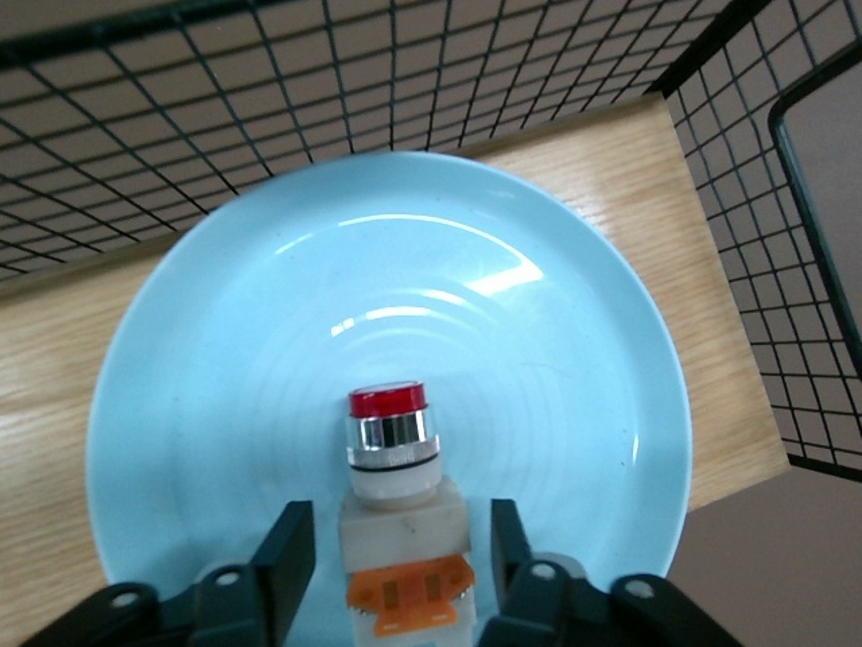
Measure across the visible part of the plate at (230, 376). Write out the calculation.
Physical span ≈ 21.1 cm
Opposite edges: (91, 414), (683, 382)
Apparent span = sqrt((683 - 91)^2 + (414 - 382)^2) = 593 px
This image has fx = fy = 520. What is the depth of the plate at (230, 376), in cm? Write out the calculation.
Distance = focal length * physical span / apparent span = 520 * 21.1 / 593 = 18.5 cm
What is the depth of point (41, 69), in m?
0.252
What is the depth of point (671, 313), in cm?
26.2
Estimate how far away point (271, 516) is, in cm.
19.5
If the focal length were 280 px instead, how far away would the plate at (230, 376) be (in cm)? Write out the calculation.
Distance = focal length * physical span / apparent span = 280 * 21.1 / 593 = 10.0 cm
